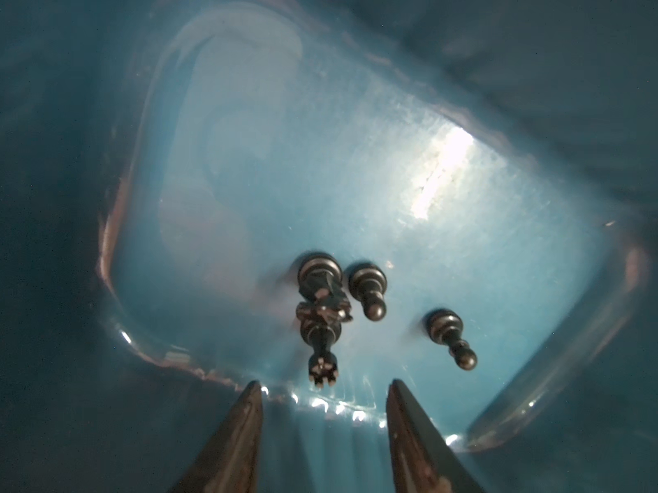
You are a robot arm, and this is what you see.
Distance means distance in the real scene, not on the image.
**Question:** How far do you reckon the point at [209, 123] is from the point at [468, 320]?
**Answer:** Straight line: 0.133 metres.

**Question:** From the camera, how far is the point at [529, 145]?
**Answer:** Looks like 0.099 metres.

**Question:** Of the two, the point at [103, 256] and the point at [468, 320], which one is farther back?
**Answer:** The point at [468, 320] sits farther back.

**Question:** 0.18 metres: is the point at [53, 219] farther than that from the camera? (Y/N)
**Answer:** N

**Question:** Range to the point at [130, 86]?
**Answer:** 0.083 metres.

